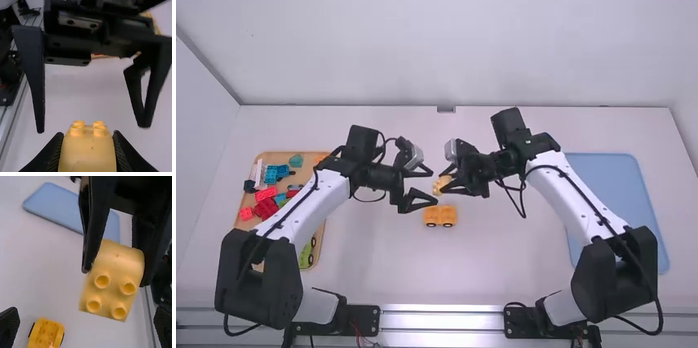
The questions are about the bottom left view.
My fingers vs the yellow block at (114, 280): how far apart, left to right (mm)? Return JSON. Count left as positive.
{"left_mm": -15}

